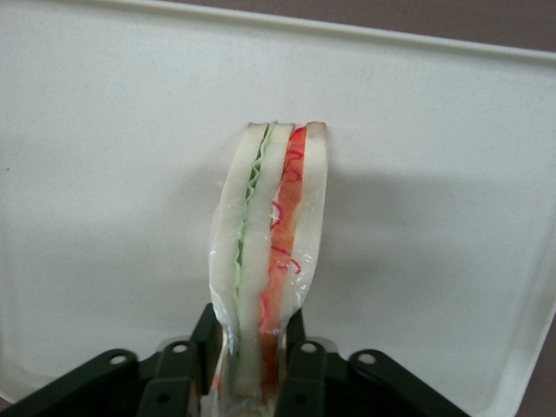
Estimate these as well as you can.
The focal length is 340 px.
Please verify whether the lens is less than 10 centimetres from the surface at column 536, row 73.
No.
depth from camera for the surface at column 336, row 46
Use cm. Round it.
18 centimetres from the camera.
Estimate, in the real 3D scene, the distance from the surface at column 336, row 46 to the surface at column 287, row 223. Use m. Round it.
Best guess: 0.11 metres.
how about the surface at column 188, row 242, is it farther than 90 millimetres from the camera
Yes.
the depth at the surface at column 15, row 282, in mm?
Around 219 millimetres.
